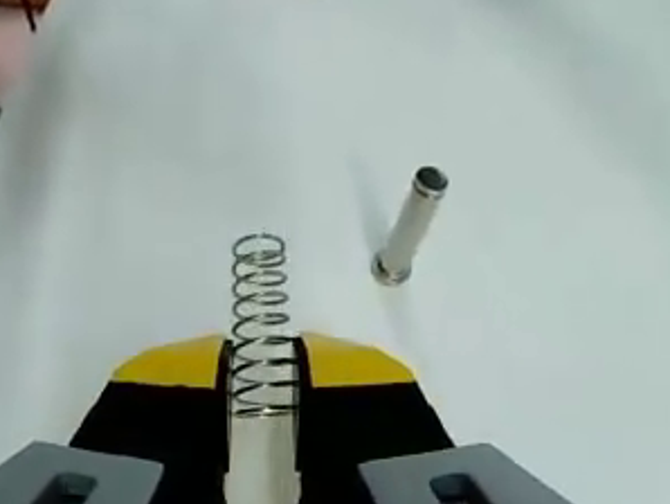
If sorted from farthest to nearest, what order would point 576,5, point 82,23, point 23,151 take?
1. point 576,5
2. point 82,23
3. point 23,151

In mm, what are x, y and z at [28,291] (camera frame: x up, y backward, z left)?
(-23, -166, 122)

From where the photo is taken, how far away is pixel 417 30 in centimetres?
31.1

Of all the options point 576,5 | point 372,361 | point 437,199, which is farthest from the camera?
point 576,5

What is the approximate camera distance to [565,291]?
0.209 metres

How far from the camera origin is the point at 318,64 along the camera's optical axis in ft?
0.894

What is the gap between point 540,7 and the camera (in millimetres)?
371

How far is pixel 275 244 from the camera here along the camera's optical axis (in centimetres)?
20.0

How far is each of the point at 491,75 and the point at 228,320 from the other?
0.234 meters

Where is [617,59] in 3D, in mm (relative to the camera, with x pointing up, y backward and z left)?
(146, -344, -258)

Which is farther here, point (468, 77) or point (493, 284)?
point (468, 77)

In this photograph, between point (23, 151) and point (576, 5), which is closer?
point (23, 151)

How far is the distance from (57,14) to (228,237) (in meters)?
0.233

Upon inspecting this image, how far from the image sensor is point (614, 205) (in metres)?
0.244

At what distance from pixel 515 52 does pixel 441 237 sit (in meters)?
0.190

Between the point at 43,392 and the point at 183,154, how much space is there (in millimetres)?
130

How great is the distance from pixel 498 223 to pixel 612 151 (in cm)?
12.1

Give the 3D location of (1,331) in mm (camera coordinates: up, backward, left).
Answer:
(-40, -154, 127)

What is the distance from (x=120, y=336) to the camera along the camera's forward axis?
16.6 centimetres

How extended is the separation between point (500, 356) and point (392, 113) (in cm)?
14.4

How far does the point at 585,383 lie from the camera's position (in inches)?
7.25

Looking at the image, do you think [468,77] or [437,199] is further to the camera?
[468,77]

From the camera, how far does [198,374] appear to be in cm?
9.4
